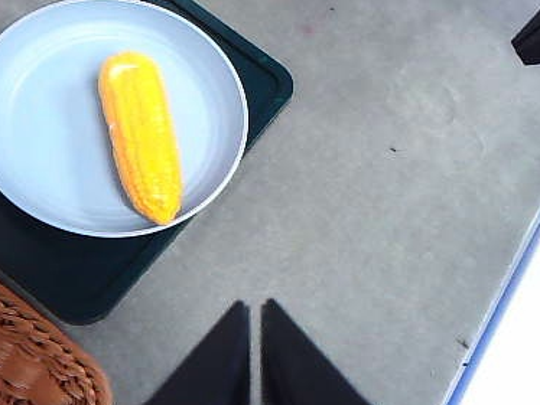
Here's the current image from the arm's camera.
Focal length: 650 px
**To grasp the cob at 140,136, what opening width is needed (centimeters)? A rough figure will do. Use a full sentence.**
Width-wise, the cob at 140,136 comes in at 5 centimeters.

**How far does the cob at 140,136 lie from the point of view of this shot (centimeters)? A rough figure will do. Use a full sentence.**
Looking through the camera, the cob at 140,136 is about 47 centimeters away.

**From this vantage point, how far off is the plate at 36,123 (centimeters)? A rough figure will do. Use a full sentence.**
From the viewpoint of this photo, the plate at 36,123 is 50 centimeters away.

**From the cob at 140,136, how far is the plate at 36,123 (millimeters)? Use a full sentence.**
The distance of the cob at 140,136 from the plate at 36,123 is about 90 millimeters.

